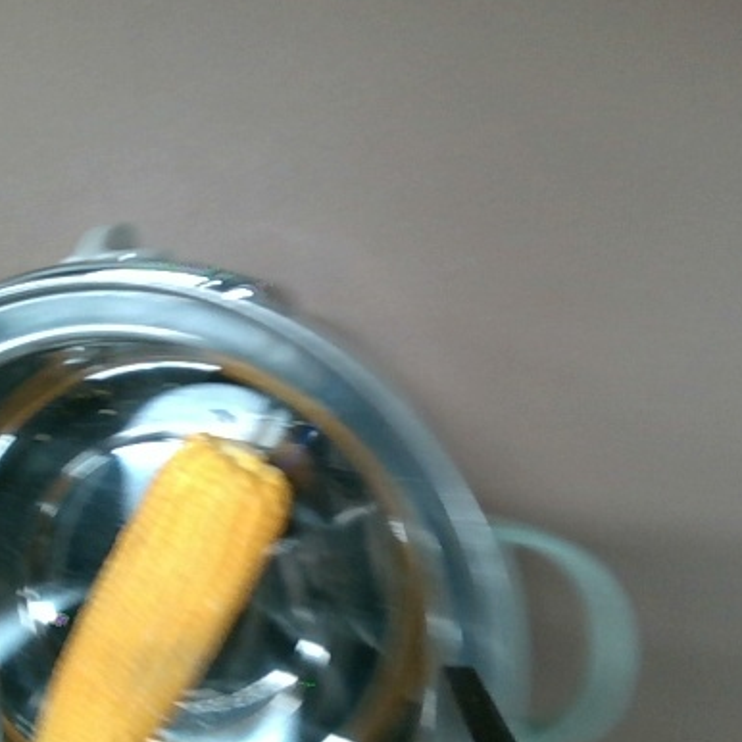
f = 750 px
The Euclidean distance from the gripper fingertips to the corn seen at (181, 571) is 9 cm.
